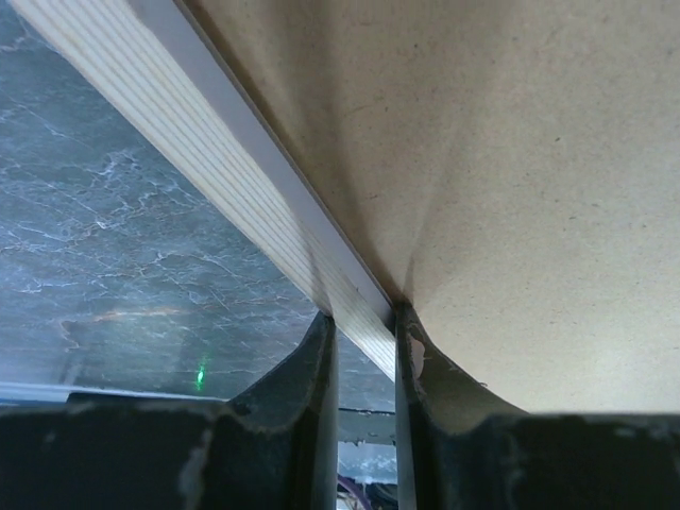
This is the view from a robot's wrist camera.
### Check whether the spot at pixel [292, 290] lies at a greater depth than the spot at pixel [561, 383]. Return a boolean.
false

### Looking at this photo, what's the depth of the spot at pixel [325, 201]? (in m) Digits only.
0.115

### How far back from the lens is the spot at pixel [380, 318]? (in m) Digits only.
0.140

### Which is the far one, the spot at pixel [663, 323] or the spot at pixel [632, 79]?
spot at pixel [663, 323]

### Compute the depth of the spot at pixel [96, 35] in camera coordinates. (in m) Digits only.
0.076

